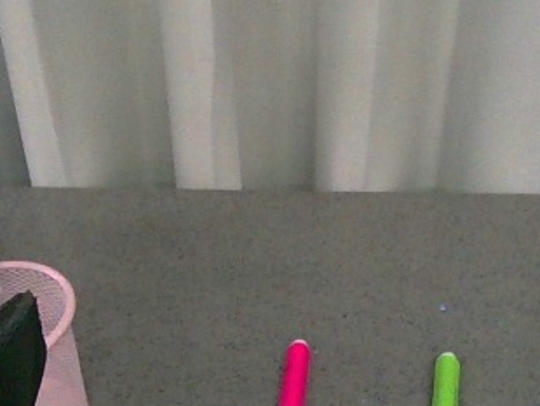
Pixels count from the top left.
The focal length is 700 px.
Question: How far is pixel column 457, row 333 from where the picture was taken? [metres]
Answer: About 0.498 metres.

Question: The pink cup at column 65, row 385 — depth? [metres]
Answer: Close to 0.369 metres.

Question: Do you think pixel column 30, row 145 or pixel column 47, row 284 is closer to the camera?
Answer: I'd say pixel column 47, row 284.

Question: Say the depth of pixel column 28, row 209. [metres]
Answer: Close to 0.635 metres.

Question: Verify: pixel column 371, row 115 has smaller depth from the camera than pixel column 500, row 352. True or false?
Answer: false

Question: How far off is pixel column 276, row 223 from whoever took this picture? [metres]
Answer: About 0.613 metres.

